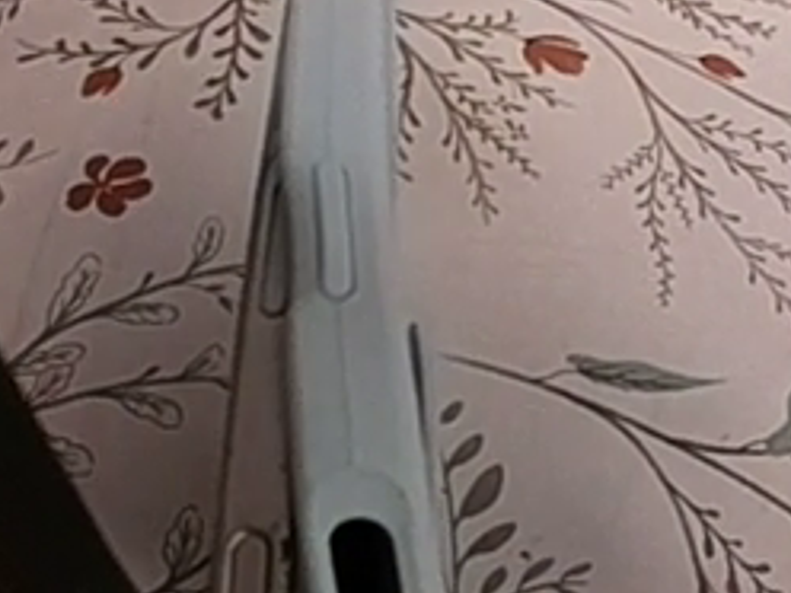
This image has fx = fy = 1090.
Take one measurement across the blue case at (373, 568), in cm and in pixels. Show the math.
Actual size ≈ 1.2 cm
Endpoints: (304, 577), (443, 559)
Size in the image = √((443 - 304)² + (577 - 559)²) = 140 px
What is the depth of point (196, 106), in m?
0.218
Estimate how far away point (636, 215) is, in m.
0.218
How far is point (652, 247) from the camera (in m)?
0.214
